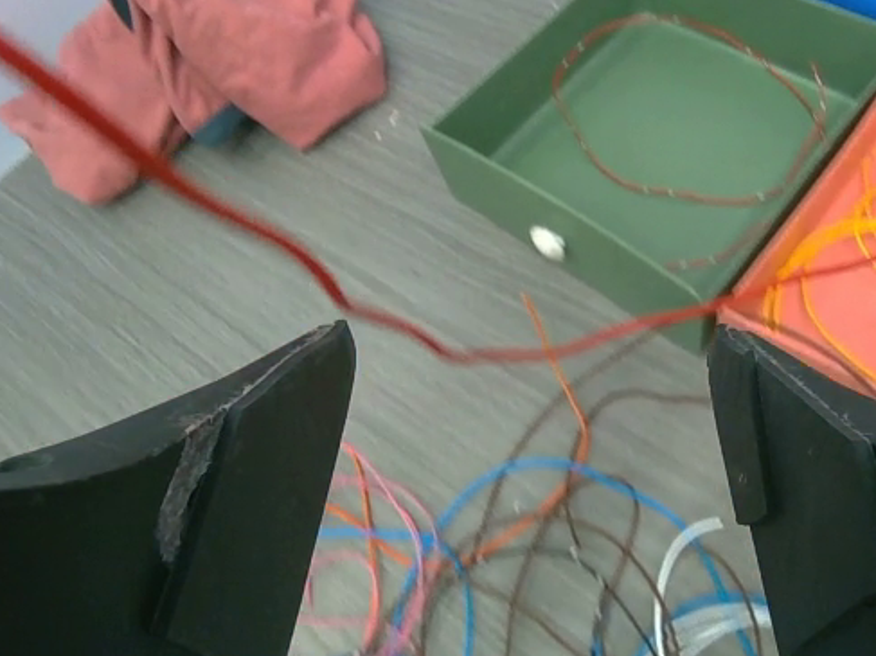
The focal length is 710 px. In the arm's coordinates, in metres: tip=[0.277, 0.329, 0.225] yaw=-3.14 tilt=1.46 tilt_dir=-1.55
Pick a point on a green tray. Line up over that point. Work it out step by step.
Green tray: at (671, 105)
Where the gripper would land: (618, 551)
Error right in the image ≈ 0.048 m
Error up in the image ≈ 0.263 m
Image right, in the arm's axes = (cos(yaw), sin(yaw)) = (cos(-3.14), sin(-3.14)) = (-1.000, -0.002)
Image up, in the arm's axes = (-sin(yaw), cos(yaw)) = (0.002, -1.000)
Move = error right × image right + error up × image up = 0.048 × (-1.000, -0.002) + 0.263 × (0.002, -1.000) = (-0.047, -0.263) m
New position = tip + move = (0.277, 0.329) + (-0.047, -0.263) = (0.230, 0.066) m
Distance to move = √((-0.047)² + (-0.263)²) = 0.267 m
Lined up before the move (within 0.02 m)? 0.267 ≥ 0.02, so no
